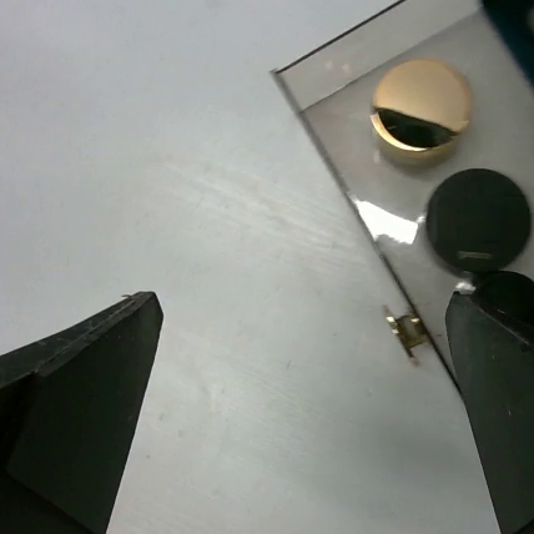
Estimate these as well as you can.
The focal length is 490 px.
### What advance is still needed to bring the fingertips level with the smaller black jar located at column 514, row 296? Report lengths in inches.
2.9 in.

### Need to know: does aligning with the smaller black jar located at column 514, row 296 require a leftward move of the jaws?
Nope.

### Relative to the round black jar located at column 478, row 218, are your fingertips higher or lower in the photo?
Lower.

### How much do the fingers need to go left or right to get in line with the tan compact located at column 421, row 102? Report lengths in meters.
Right: 0.068 m.

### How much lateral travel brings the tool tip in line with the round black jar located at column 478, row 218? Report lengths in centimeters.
Right: 10.3 cm.

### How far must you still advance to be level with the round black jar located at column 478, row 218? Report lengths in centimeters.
11.3 cm.

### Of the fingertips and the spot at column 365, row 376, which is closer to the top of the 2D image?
The fingertips.

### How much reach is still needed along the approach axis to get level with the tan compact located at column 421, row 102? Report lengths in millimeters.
157 mm.

